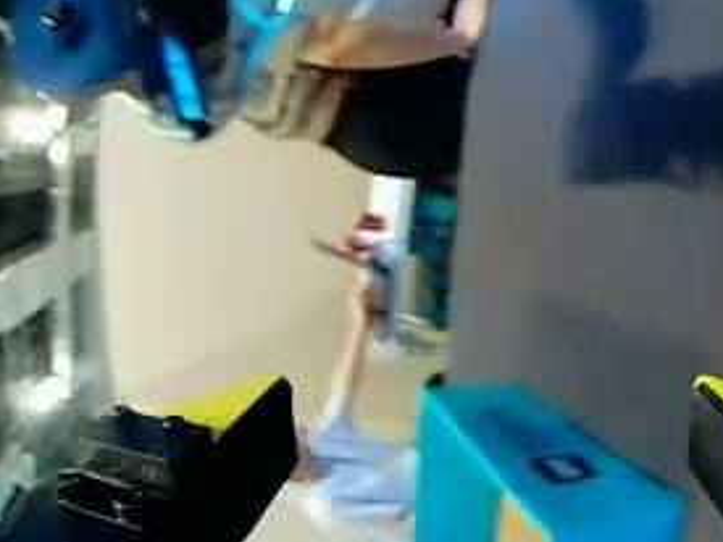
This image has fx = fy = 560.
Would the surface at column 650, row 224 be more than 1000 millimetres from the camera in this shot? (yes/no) No.
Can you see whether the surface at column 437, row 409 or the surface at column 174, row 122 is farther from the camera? The surface at column 437, row 409.
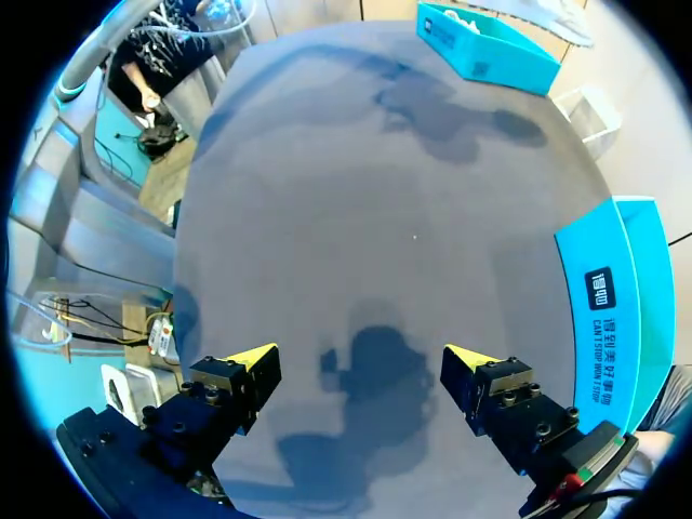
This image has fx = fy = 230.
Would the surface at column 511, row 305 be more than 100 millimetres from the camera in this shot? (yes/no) Yes.
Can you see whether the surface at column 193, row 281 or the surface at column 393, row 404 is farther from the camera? The surface at column 193, row 281.
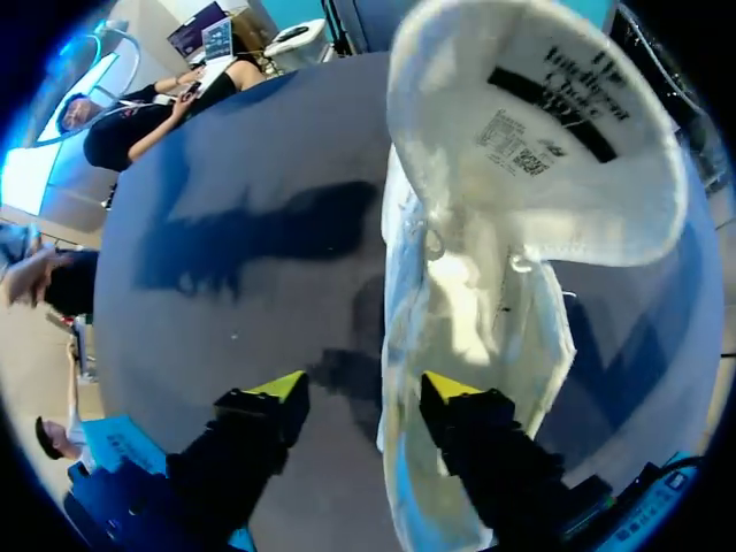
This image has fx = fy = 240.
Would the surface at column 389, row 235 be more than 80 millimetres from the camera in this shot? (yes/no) Yes.
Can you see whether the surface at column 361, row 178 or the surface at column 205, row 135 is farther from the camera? The surface at column 205, row 135.
